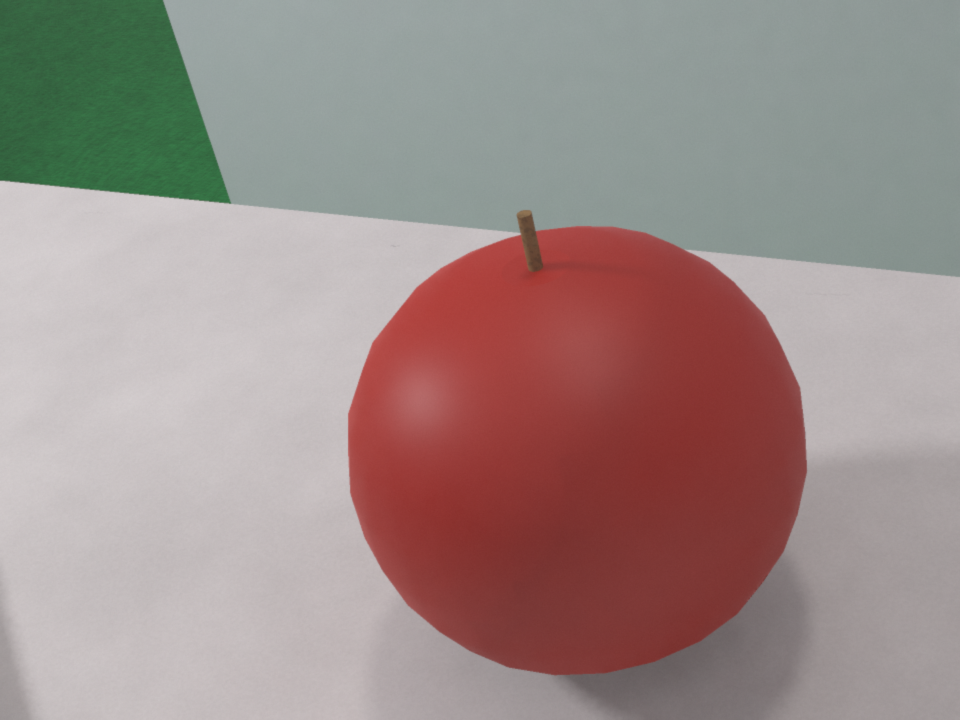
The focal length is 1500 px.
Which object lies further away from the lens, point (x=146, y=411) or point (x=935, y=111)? Point (x=935, y=111).
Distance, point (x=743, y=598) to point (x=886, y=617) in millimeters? Around 35 millimeters.
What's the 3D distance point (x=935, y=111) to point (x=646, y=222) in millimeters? Around 177 millimeters.
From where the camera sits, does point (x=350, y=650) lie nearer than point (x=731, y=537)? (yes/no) No.
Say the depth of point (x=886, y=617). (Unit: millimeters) Around 267 millimeters.
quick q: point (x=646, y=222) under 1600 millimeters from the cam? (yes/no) Yes.
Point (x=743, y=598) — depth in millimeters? Around 249 millimeters.
